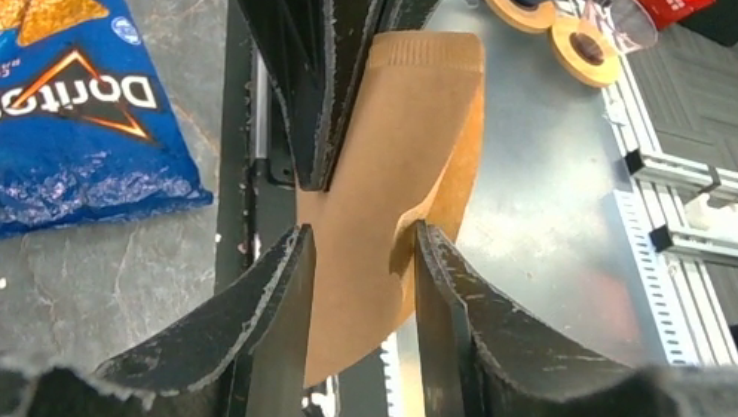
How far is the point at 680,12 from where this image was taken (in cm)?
269.9

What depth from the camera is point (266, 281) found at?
0.107 metres

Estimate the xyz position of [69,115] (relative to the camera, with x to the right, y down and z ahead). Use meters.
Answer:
(-0.227, -0.071, 0.480)

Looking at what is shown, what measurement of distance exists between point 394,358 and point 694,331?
15.87 inches

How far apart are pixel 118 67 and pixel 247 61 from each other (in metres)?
0.167

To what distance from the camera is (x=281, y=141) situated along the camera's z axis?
607 millimetres

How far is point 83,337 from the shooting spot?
46.1cm

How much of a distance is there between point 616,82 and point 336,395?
0.663 metres

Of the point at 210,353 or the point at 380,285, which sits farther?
the point at 380,285

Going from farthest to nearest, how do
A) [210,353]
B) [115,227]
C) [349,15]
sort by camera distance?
[115,227], [349,15], [210,353]

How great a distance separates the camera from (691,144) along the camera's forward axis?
2.484 meters

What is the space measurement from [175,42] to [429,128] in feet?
1.717

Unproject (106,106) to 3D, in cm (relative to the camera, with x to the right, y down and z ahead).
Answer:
(-20.6, -8.1, 49.8)

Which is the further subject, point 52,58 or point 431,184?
point 52,58

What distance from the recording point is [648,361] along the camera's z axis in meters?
0.699

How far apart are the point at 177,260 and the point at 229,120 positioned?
16.3cm

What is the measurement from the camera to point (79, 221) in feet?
1.518

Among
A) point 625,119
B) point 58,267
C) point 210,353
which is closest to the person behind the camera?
point 210,353

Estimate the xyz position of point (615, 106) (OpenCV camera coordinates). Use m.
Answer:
(0.351, -0.147, 0.902)

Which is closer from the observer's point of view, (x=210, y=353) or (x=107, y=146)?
(x=210, y=353)

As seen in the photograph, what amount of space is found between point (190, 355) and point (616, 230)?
0.772 metres

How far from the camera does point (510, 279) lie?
66.4 centimetres

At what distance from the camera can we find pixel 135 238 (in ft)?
1.672
